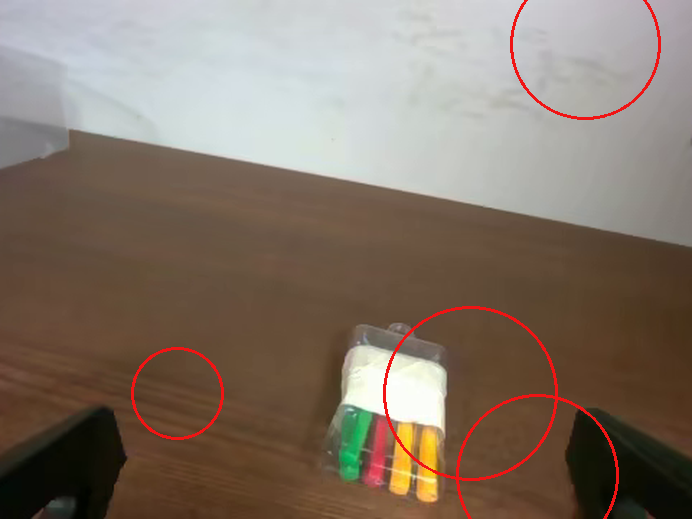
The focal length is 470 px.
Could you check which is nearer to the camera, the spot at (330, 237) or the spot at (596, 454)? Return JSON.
{"answer": "spot at (596, 454)"}
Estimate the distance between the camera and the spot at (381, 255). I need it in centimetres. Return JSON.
{"answer_cm": 47.8}
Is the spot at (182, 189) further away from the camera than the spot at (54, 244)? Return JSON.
{"answer": true}
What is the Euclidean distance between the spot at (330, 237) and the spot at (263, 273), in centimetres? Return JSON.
{"answer_cm": 10.0}
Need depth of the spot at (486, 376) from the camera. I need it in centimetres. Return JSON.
{"answer_cm": 35.3}
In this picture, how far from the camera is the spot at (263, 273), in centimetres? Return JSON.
{"answer_cm": 42.2}
